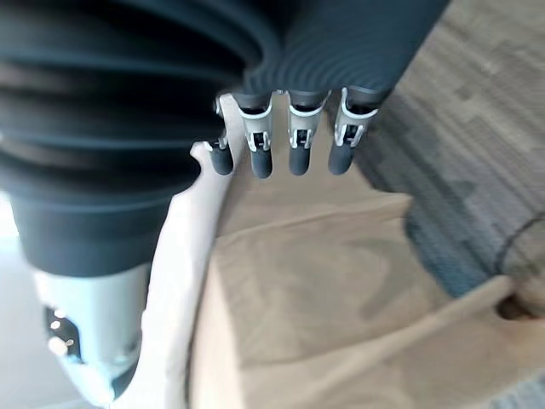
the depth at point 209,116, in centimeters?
About 6.5 centimeters.
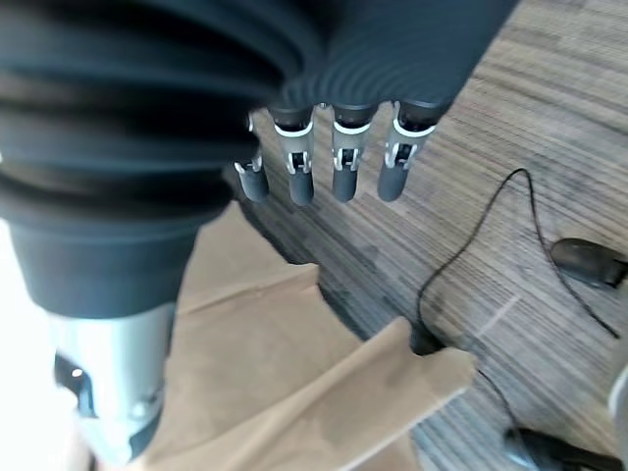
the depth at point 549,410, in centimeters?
About 54.9 centimeters.
